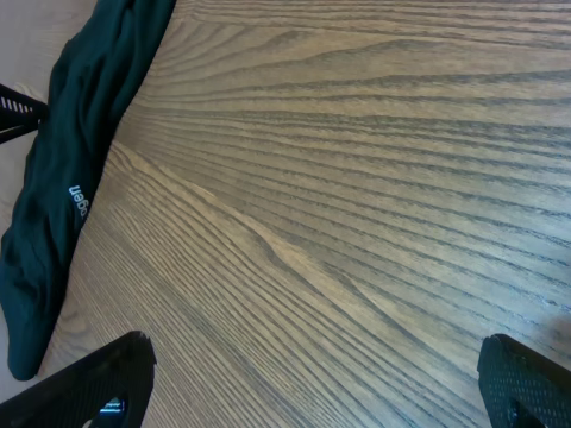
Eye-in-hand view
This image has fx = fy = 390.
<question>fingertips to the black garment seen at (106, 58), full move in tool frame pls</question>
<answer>left by 0.206 m, then up by 0.053 m, then forward by 0.328 m</answer>
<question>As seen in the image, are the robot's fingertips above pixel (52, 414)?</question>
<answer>yes</answer>
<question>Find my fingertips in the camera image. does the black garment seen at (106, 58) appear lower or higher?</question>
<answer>higher</answer>
